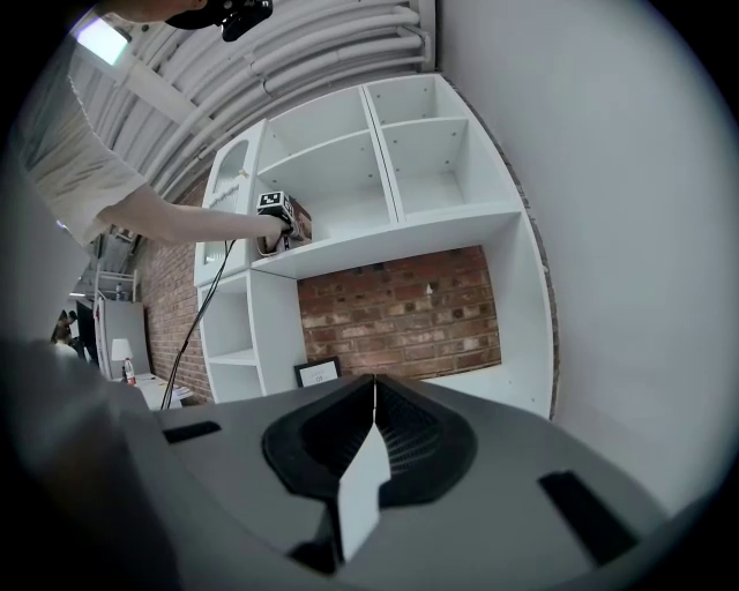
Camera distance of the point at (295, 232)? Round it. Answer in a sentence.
From the lens, the point at (295, 232) is about 18 in away.
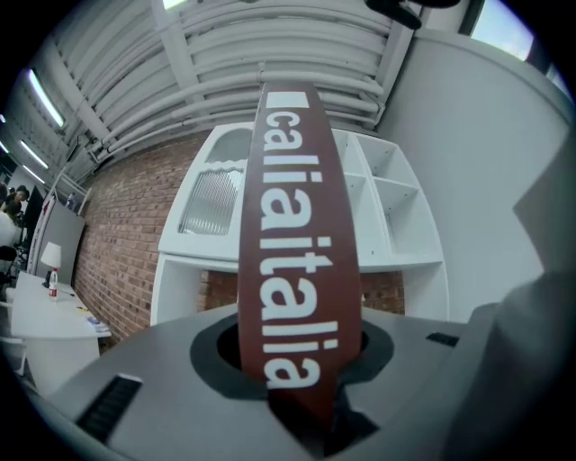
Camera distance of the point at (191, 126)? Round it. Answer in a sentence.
From the lens, the point at (191, 126) is about 43 in away.
